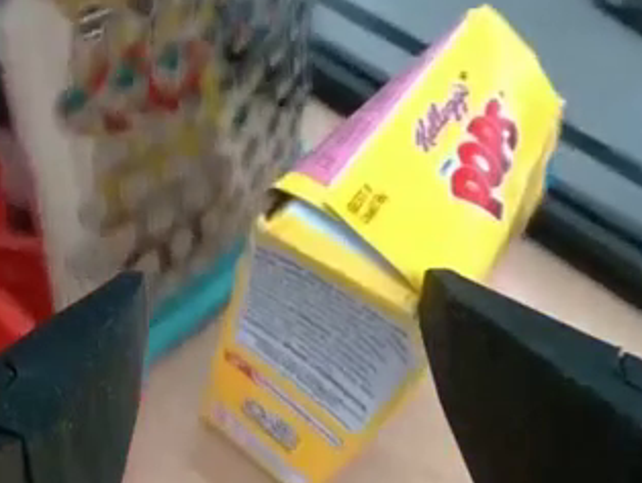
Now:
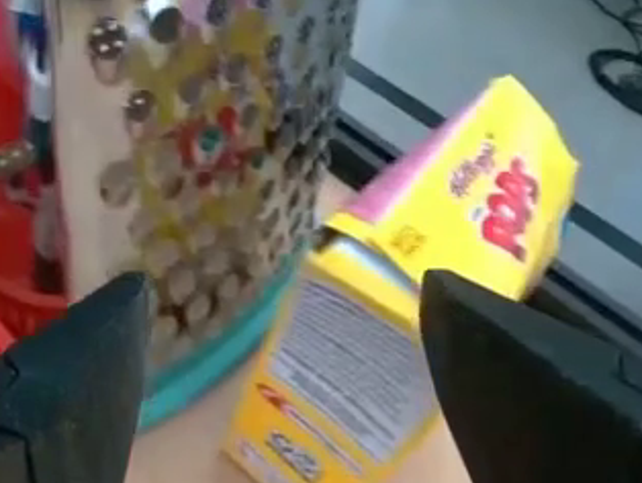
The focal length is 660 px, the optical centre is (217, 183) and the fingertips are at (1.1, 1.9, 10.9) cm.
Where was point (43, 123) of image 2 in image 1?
out of view
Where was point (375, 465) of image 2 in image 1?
[348, 434]
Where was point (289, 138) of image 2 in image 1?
[259, 57]
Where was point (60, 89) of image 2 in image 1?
[5, 17]
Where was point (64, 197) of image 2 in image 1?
[23, 131]
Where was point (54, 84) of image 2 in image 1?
out of view
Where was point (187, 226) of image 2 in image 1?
[157, 155]
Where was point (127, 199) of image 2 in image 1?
[89, 127]
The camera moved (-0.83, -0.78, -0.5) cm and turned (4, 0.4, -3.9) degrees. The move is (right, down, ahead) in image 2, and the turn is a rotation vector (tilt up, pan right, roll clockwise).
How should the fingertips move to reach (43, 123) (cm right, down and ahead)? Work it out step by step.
Same point in image 1: out of view, so can't triangulate
Depth ≈ 13.4 cm
Right of the camera = (x - centre x) · depth / focal length = (43 - 217) · 13.4 / 660 = -3.5 cm
Down from the camera = (y - centre y) · depth / focal length = (123 - 183) · 13.4 / 660 = -1.2 cm
From the fingertips = (right, down, depth) - fingertips = (-3.5, -1.2, 13.4) - (1.1, 1.9, 10.9) = (-4.6, -3.1, 2.5) cm
Between the fingers? no
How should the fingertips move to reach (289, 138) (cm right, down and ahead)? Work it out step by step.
Same point in image 1: (259, 57)
Lens distortion: small
Corrected for the turn = (259, 57) rotated by (-4, -0.4, 3.9) degrees = (261, 107)
Disparity in y = 107 - 138 = -31 px
Pixels from centre = 107 - 183 = -76 px
Depth = (focal length · move down - pixels from centre · move ahead) / disparity = (660 · (-0.78) - (-76) · (-0.5)) / (-31) = (-514.8 - 38) / (-31) = -552.8 / (-31) = 17.8 cm
Right of the camera = (x - centre x) · depth / focal length = (289 - 217) · 17.8 / 660 = 1.9 cm
Down from the camera = (y - centre y) · depth / focal length = (138 - 183) · 17.8 / 660 = -1.2 cm
From the fingertips = (right, down, depth) - fingertips = (1.9, -1.2, 17.8) - (1.1, 1.9, 10.9) = (0.8, -3.1, 6.9) cm
Between the fingers? no
